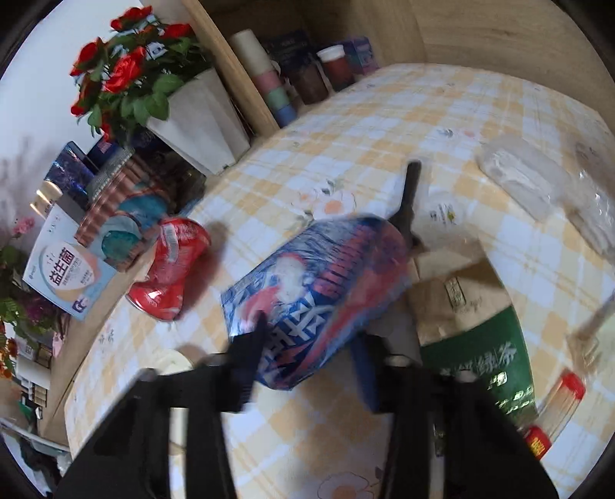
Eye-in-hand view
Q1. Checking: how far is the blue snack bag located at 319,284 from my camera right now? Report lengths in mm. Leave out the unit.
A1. 94

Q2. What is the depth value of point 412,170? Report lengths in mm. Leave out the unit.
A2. 184

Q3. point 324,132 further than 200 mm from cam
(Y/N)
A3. Y

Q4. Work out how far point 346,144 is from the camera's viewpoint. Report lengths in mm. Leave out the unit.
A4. 252

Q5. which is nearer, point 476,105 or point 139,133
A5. point 476,105

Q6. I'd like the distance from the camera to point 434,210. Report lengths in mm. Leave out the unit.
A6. 137

